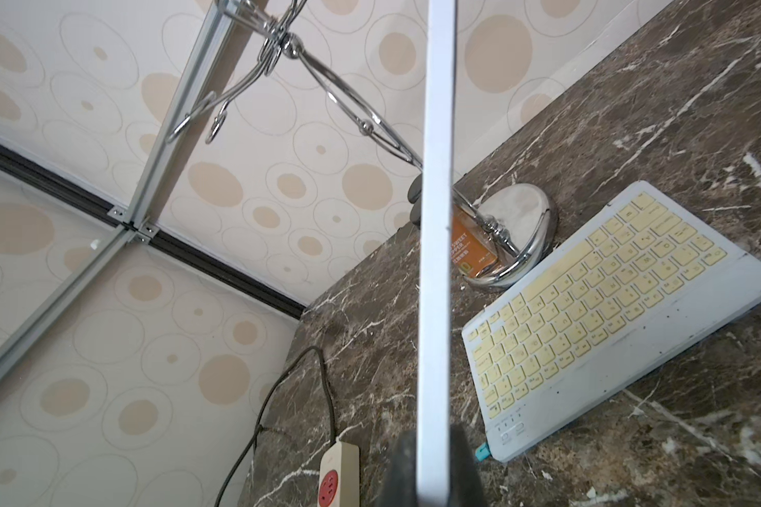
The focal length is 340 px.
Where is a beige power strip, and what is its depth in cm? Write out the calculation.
Position in the image: (338, 492)
Opposite edges: (317, 500), (359, 503)
Apparent size = sqrt((359 - 317)^2 + (503 - 500)^2) = 42 px
Physical size ≈ 5.2 cm
Depth = focal length * physical size / apparent size = 340 * 5.2 / 42 = 42.1 cm
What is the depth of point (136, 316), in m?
0.713
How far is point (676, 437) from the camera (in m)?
0.221
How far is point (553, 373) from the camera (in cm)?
30.4
